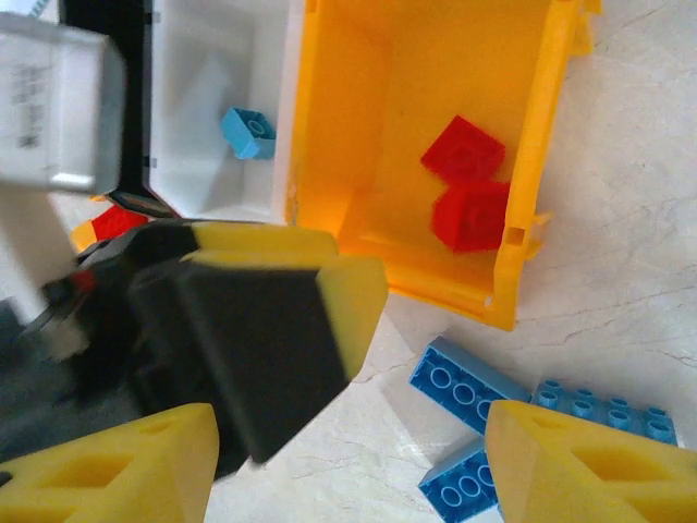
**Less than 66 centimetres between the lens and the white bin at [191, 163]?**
Yep.

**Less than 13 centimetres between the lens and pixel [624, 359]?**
Nope.

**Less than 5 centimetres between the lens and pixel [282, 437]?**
Nope.

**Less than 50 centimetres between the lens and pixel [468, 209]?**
Yep.

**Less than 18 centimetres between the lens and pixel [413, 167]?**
Nope.

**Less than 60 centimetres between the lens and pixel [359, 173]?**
Yep.

